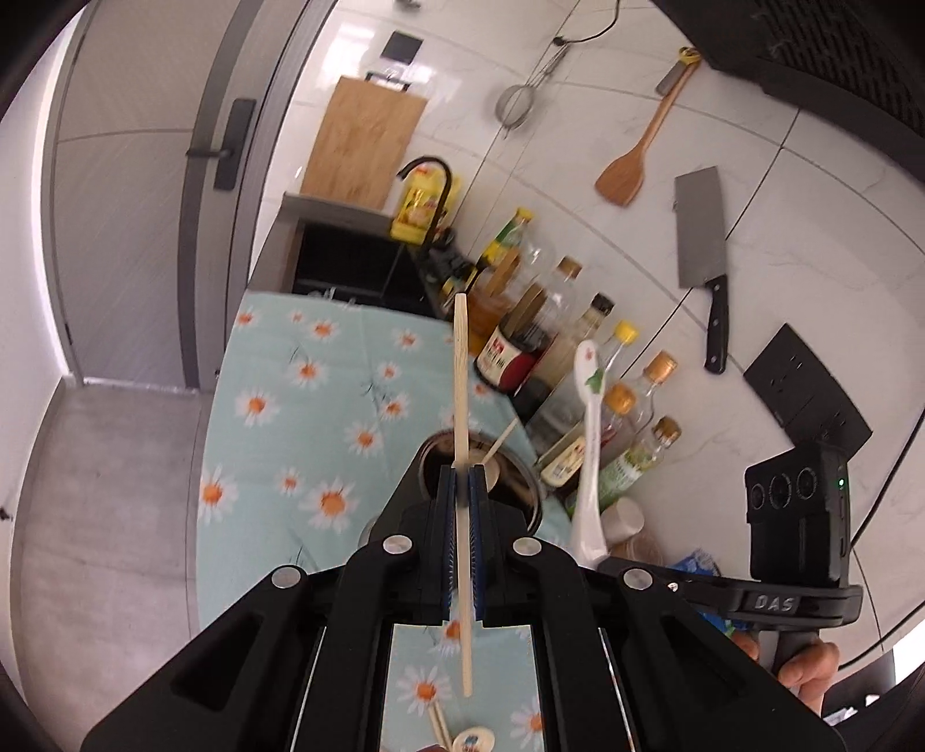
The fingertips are 25.4 cm off the work surface.
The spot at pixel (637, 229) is 35.8 cm above the work surface.
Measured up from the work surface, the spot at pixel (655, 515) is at 9.4 cm.
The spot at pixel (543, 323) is 14.8 cm above the work surface.
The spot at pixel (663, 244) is 36.4 cm above the work surface.
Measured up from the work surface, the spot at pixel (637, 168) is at 45.3 cm.
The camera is 35.5 cm above the work surface.
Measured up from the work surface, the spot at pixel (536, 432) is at 2.3 cm.
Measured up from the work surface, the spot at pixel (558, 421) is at 6.4 cm.
